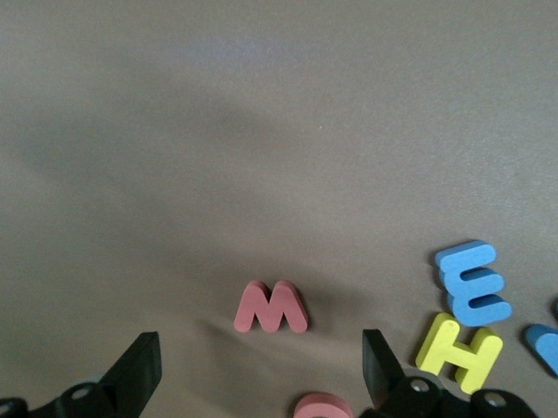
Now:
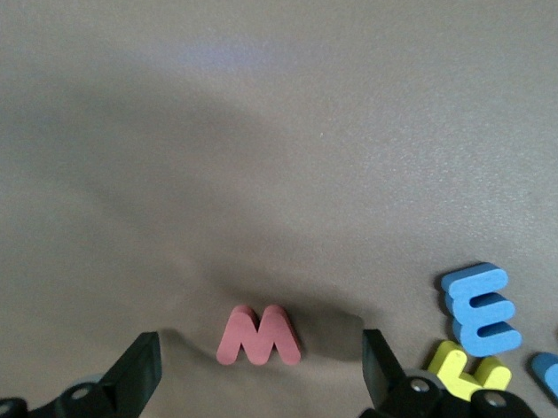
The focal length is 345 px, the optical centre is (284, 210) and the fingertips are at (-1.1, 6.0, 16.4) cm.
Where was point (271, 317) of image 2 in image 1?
[280, 291]
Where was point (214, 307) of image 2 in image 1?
[231, 282]
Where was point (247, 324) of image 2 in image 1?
[260, 297]
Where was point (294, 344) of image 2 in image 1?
[302, 315]
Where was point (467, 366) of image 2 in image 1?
[460, 335]
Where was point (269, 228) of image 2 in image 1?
[277, 213]
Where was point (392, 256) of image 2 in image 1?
[388, 235]
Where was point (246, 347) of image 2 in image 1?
[259, 317]
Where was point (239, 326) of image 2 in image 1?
[253, 298]
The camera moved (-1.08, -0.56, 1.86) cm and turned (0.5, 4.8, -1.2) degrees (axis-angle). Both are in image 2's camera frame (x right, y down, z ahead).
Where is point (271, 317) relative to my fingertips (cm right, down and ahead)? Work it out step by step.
Same point in image 1: (280, 291)
Lens distortion: small
With the camera's turn undone = (280, 291) rotated by (-0.5, -4.8, 1.2) degrees = (249, 294)
Parallax in y = 294 - 317 = -23 px
Pixels from centre = 294 - 210 = 84 px
Depth = (focal length * move down - pixels from centre * move ahead) / parallax = (345 * (-0.56) - 84 * 1.86) / (-23) = (-193.2 - 156.24) / (-23) = -349.44 / (-23) = 15.2 cm
Right of the camera = (x - centre x) * depth / focal length = (271 - 284) * 15.2 / 345 = -0.6 cm
Down from the camera = (y - centre y) * depth / focal length = (317 - 210) * 15.2 / 345 = 4.7 cm
From the fingertips = (right, down, depth) - fingertips = (-0.6, 4.7, 15.2) - (-1.1, 6.0, 16.4) = (0.5, -1.3, -1.2) cm
Between the fingers? maybe
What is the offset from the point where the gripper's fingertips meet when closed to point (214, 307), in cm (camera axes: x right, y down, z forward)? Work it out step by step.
Same point in image 1: (231, 282)
Lens distortion: small
With the camera's turn undone = (231, 282) rotated by (-0.5, -4.8, 1.2) degrees = (199, 285)
Parallax in y = 285 - 307 = -22 px
Pixels from centre = 285 - 210 = 75 px
Depth = (focal length * move down - pixels from centre * move ahead) / parallax = (345 * (-0.56) - 75 * 1.86) / (-22) = (-193.2 - 139.5) / (-22) = -332.7 / (-22) = 15.1 cm
Right of the camera = (x - centre x) * depth / focal length = (214 - 284) * 15.1 / 345 = -3.1 cm
Down from the camera = (y - centre y) * depth / focal length = (307 - 210) * 15.1 / 345 = 4.2 cm
From the fingertips = (right, down, depth) - fingertips = (-3.1, 4.2, 15.1) - (-1.1, 6.0, 16.4) = (-2.0, -1.8, -1.3) cm
Between the fingers? no
